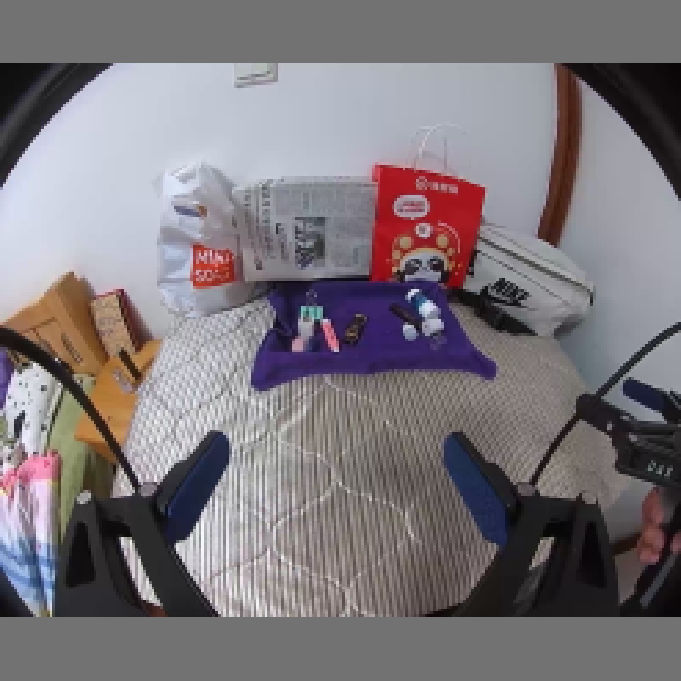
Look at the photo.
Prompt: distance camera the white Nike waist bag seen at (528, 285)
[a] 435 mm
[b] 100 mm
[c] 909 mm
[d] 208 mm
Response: a

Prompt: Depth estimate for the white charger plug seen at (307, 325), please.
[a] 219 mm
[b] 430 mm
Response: b

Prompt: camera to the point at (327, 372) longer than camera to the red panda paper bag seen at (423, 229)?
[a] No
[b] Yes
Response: a

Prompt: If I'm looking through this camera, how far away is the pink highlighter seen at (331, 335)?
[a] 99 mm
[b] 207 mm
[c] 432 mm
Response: c

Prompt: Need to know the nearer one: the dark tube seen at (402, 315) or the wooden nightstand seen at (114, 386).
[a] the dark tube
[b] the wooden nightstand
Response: a

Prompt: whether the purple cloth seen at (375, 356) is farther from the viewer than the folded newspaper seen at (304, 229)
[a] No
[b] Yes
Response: a

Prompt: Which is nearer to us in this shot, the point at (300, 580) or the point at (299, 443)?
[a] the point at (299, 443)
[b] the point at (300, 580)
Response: b

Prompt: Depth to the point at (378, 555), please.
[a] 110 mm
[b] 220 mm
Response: b

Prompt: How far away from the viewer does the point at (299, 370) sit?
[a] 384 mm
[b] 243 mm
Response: a

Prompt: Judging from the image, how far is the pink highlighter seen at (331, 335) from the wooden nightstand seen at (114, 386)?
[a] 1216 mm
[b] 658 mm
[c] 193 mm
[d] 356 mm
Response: b

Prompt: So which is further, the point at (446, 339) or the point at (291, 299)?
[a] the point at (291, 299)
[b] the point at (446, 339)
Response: a

